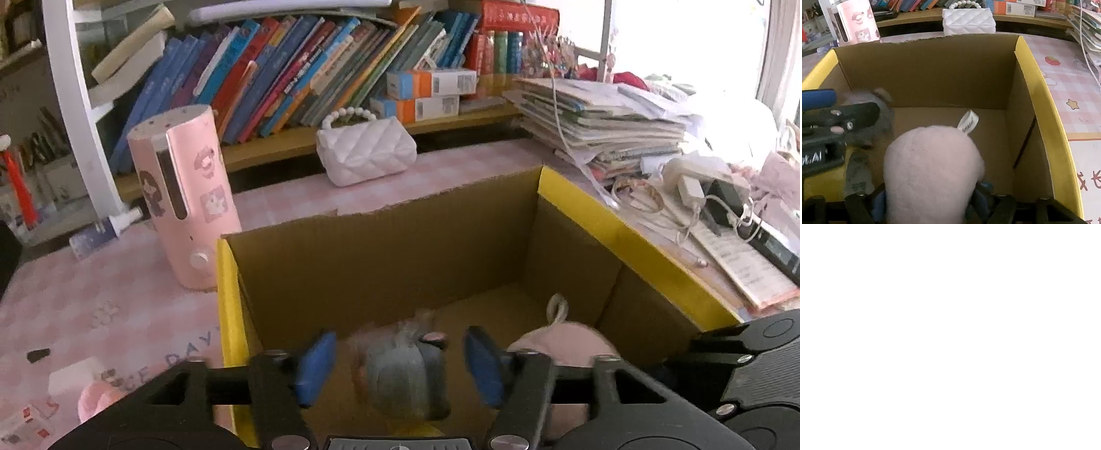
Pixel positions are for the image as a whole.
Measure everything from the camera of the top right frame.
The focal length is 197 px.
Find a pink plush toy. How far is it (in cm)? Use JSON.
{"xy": [932, 164], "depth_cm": 10.5}
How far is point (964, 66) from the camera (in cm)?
21.5
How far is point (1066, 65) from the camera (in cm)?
32.6
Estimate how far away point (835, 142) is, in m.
0.09
